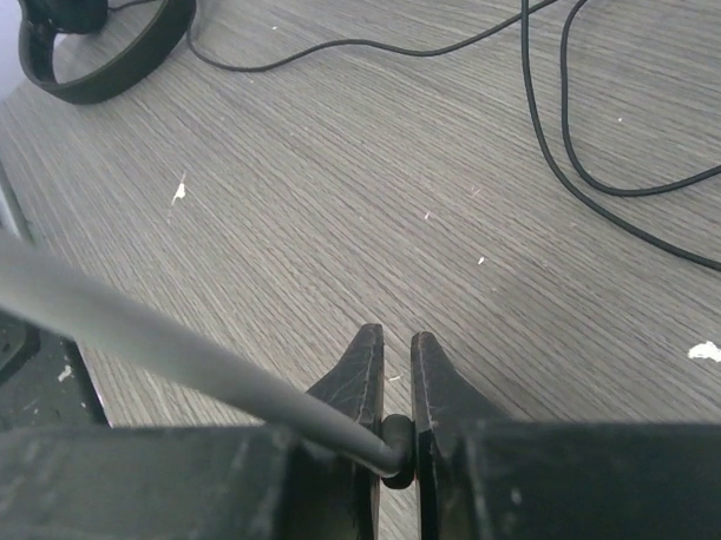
<question>I'd like the distance from the camera to point x=319, y=159.
a) 45.0 centimetres
b) 26.7 centimetres</question>
<answer>b) 26.7 centimetres</answer>
<question>Find the depth of point x=335, y=289.
a) 22.5 centimetres
b) 41.6 centimetres
c) 12.2 centimetres</question>
<answer>a) 22.5 centimetres</answer>
<question>What depth would a depth sensor at the camera report for point x=94, y=165?
a) 19.4 centimetres
b) 37.8 centimetres</question>
<answer>b) 37.8 centimetres</answer>
<question>Between point x=358, y=429 and point x=719, y=109, which is nearer the lens?
a) point x=358, y=429
b) point x=719, y=109</question>
<answer>a) point x=358, y=429</answer>
<question>Order point x=634, y=169 and point x=483, y=99 by distance to the camera: which is closest?
a) point x=634, y=169
b) point x=483, y=99</question>
<answer>a) point x=634, y=169</answer>
